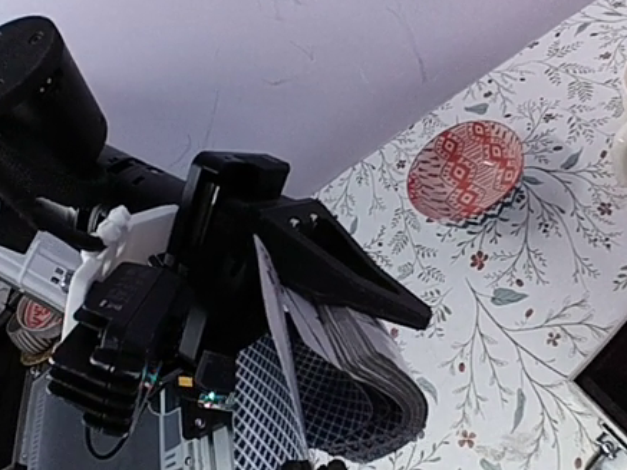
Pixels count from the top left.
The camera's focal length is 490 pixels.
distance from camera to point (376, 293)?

17.9 centimetres

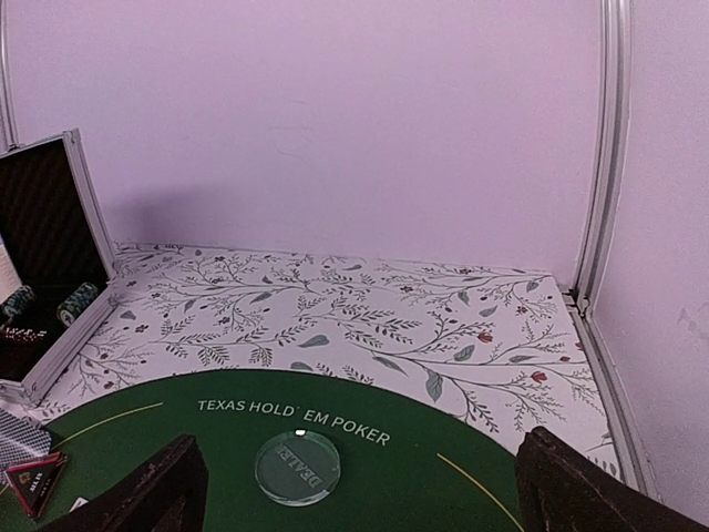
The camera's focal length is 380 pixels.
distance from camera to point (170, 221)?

60.9 centimetres

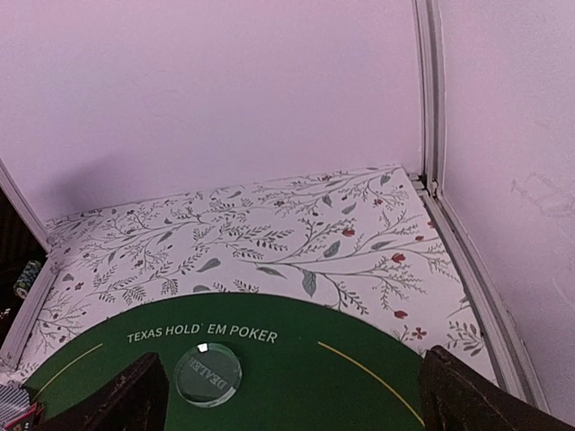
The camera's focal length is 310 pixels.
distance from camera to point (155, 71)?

41.5 centimetres

